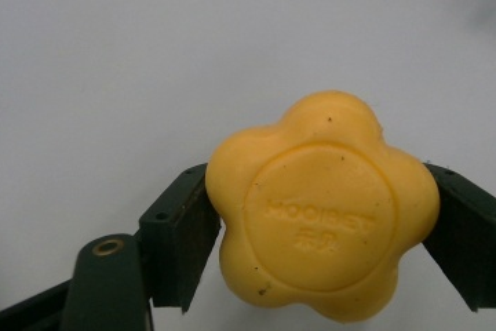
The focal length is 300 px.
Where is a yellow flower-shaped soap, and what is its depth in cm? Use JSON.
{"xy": [325, 199], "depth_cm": 6.9}
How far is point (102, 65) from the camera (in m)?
0.190
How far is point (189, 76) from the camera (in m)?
0.185
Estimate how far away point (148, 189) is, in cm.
15.6
